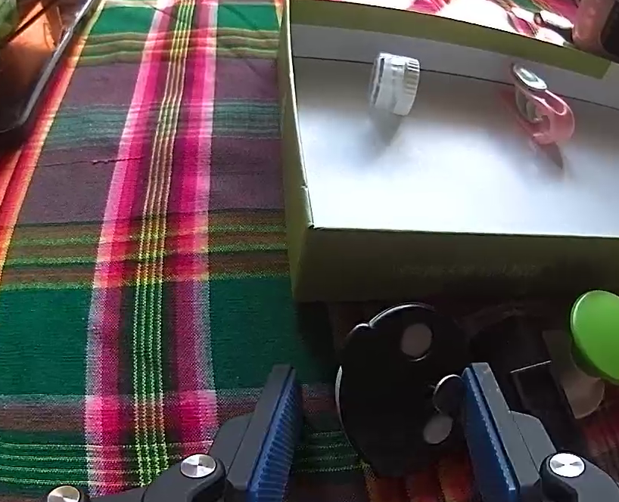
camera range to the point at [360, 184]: 18 centimetres
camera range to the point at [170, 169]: 17 centimetres
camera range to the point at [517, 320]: 13 centimetres
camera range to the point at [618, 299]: 13 centimetres
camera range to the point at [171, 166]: 17 centimetres
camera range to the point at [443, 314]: 11 centimetres
